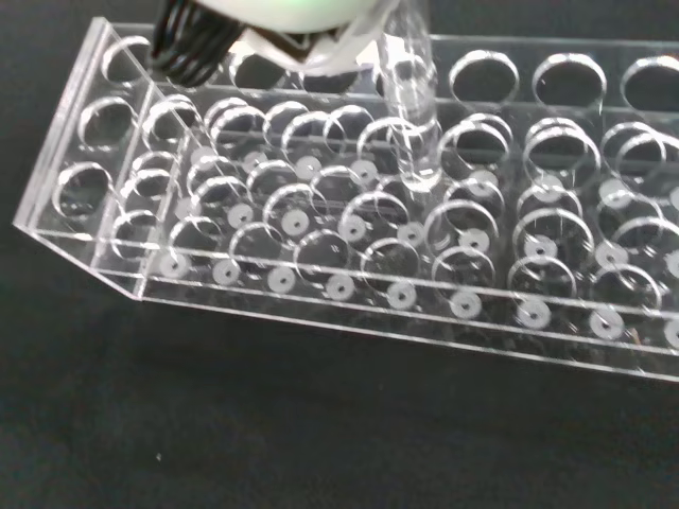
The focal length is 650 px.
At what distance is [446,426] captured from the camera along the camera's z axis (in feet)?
0.735

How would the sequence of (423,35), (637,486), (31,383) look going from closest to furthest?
1. (423,35)
2. (637,486)
3. (31,383)

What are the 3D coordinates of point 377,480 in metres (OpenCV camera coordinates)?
(0.012, 0.077, 0.222)

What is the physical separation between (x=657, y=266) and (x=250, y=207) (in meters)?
0.155

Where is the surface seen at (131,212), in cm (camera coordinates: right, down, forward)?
(-8.0, -1.6, 24.6)

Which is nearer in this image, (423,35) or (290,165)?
(423,35)

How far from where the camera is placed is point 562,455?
0.214m

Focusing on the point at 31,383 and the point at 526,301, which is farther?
the point at 31,383

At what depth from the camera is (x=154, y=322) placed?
10.23 inches

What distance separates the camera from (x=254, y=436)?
0.773 feet

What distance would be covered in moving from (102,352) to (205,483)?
6.8cm

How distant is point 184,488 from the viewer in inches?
9.19

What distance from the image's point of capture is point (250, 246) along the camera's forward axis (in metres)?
0.261

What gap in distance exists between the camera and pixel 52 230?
0.208 m

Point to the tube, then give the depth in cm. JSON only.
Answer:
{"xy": [413, 111], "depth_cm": 20.8}

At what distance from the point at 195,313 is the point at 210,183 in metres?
0.055

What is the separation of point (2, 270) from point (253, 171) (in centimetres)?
11.8

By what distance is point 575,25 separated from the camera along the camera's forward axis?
27.3 cm
